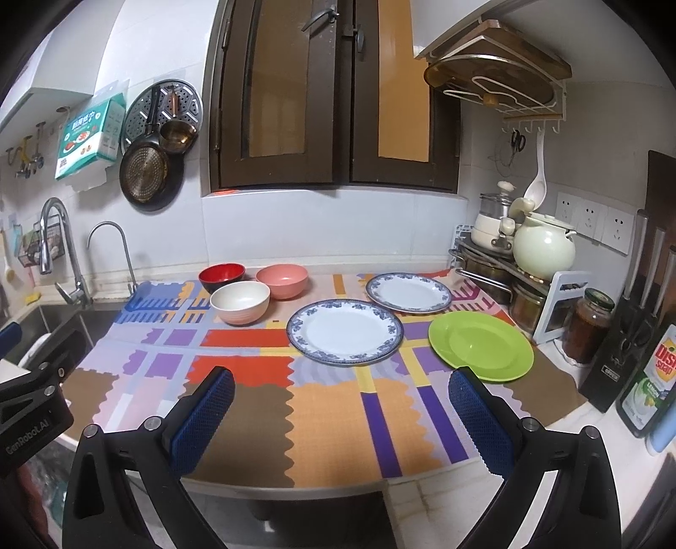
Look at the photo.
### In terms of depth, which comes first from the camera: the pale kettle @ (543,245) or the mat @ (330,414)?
mat

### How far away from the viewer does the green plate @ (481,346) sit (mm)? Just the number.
445

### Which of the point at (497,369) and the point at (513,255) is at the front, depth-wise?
point at (497,369)

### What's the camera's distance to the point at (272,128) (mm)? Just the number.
596

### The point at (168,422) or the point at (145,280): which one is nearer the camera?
point at (168,422)

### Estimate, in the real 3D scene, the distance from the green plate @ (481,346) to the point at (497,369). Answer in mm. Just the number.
77

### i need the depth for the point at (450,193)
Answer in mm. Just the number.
740

